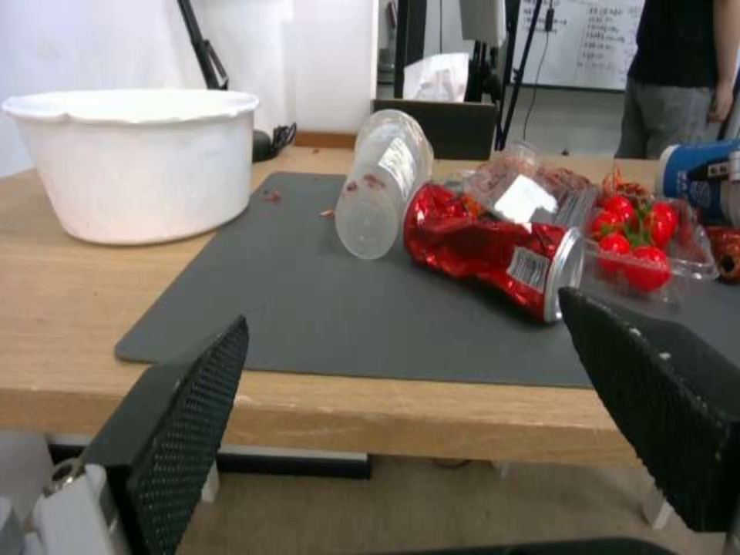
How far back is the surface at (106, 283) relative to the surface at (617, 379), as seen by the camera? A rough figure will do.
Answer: 209 millimeters.
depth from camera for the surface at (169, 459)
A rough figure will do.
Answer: 74 millimeters.
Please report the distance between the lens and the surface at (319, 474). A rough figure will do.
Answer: 1150 millimeters.
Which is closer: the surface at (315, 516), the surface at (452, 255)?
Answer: The surface at (452, 255).
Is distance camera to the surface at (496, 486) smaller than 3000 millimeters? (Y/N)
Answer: Y.
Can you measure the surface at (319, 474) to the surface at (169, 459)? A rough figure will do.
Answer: 1157 millimeters.
